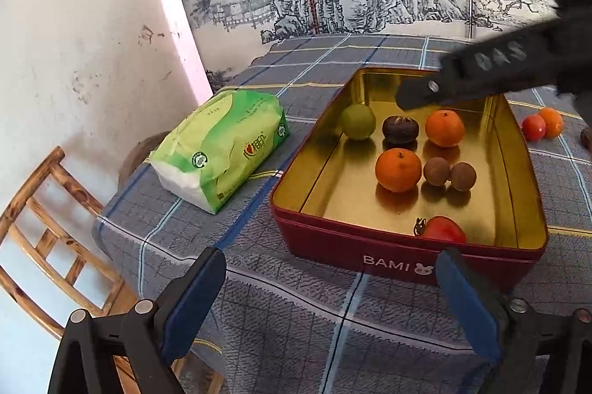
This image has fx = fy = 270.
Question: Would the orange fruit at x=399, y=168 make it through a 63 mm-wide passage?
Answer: Yep

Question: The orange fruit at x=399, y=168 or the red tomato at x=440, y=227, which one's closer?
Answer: Pretty sure it's the red tomato.

